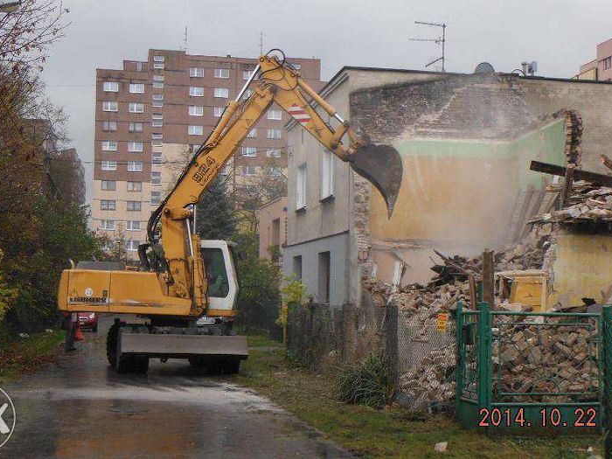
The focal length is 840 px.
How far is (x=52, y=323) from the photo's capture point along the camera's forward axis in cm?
3868

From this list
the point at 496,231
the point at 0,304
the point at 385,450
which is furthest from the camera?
the point at 496,231

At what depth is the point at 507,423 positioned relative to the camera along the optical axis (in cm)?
960

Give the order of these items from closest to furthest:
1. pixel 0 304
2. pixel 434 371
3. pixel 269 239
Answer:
pixel 434 371
pixel 0 304
pixel 269 239

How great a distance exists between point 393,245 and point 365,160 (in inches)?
177

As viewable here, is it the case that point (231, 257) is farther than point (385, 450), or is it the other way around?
point (231, 257)

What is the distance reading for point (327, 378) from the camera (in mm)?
16139

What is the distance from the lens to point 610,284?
52.2 ft

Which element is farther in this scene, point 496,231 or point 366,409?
point 496,231

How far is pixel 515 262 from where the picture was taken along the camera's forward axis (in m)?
17.8

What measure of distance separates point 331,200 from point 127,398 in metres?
10.7

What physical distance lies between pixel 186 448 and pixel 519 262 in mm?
10438

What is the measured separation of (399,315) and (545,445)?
359 centimetres

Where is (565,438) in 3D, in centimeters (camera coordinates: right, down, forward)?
(295, 238, 947)

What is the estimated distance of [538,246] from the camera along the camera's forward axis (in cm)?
1732

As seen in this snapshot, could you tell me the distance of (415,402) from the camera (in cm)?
1144

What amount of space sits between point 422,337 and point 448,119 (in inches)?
398

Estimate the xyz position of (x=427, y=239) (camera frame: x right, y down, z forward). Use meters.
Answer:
(3.02, 0.26, 20.90)

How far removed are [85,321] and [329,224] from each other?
14.3m

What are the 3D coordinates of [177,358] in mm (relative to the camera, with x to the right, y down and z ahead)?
(-2532, 2528, 16732)

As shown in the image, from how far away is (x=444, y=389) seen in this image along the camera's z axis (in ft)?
36.2

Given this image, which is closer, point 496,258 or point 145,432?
point 145,432

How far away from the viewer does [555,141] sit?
19.7 m
